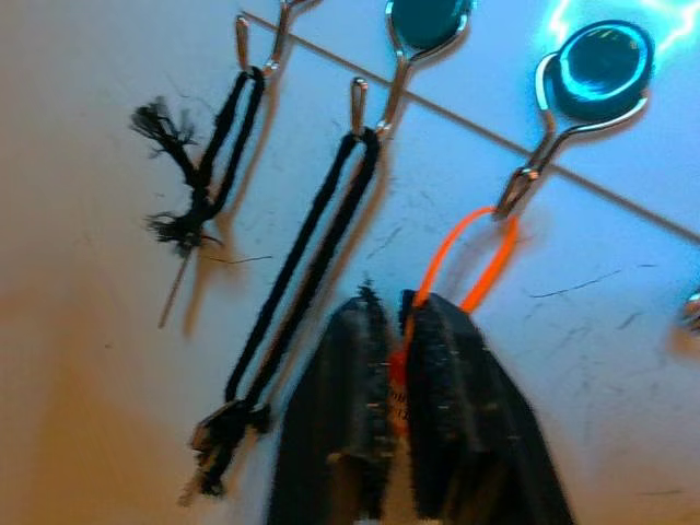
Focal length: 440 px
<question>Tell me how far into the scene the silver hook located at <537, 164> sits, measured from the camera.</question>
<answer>9.8 centimetres</answer>
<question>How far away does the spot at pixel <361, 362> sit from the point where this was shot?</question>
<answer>8.0 centimetres</answer>
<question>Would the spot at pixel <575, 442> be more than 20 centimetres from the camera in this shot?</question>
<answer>nope</answer>
